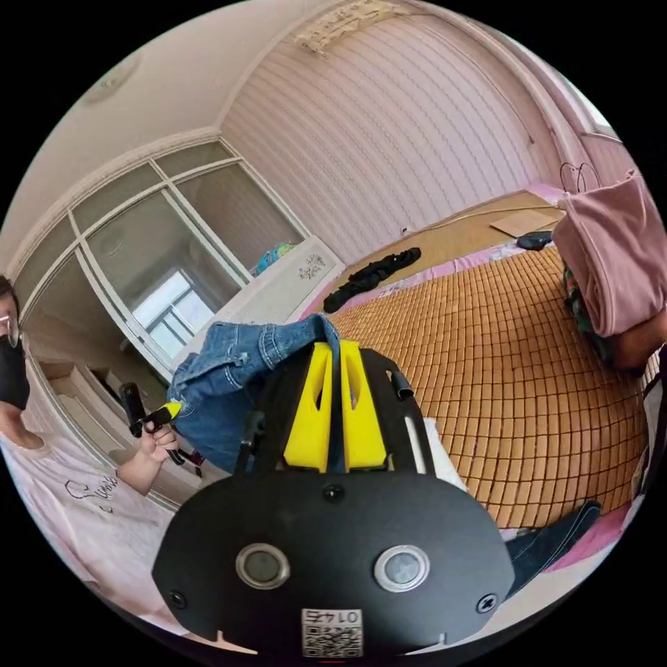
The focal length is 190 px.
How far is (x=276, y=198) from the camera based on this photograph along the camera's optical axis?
194.0 cm

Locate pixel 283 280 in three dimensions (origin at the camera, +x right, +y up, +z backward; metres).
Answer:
(-0.444, 0.551, -1.697)

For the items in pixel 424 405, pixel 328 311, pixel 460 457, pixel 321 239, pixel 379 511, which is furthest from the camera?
pixel 321 239

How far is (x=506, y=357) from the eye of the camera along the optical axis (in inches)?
13.22

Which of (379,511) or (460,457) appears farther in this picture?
(460,457)

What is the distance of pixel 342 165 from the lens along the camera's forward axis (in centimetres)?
138.7

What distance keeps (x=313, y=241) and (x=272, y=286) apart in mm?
820

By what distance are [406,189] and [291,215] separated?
1.361 m

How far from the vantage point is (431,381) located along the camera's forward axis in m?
0.447

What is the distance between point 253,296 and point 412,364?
1378 millimetres

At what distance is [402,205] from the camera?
1.436m

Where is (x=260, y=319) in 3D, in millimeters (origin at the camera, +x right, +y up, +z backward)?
(-571, 171, -1486)

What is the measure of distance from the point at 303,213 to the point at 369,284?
148.6cm

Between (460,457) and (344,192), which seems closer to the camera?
(460,457)

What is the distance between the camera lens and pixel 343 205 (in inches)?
67.29

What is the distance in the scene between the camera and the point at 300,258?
1864mm

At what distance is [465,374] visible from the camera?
1.289ft

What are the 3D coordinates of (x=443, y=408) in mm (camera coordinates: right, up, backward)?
(247, -150, -375)

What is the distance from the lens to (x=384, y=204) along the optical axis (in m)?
1.516

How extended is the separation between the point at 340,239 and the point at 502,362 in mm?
2081

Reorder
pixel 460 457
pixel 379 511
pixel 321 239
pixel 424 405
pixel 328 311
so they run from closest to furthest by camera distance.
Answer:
1. pixel 379 511
2. pixel 460 457
3. pixel 424 405
4. pixel 328 311
5. pixel 321 239

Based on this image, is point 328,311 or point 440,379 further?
point 328,311
